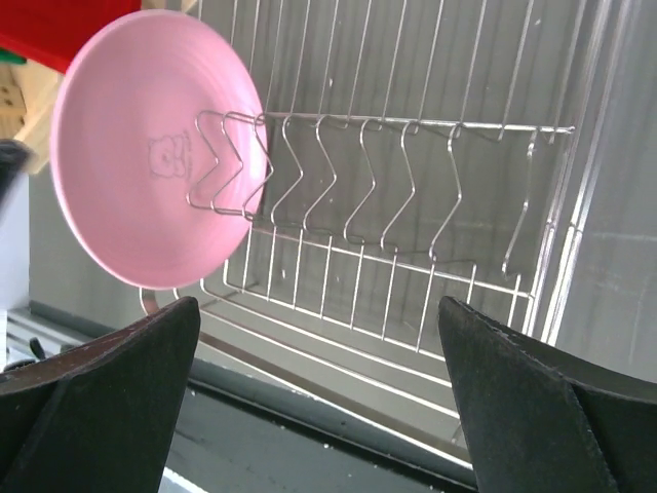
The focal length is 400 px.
### Would a rightward motion of the gripper carry it toward the pink plate located at (128, 149)?
Nope.

### Along the horizontal axis of the image, is the dish rack located at (429, 138) left or right of the pink plate located at (128, 149)?
Right.

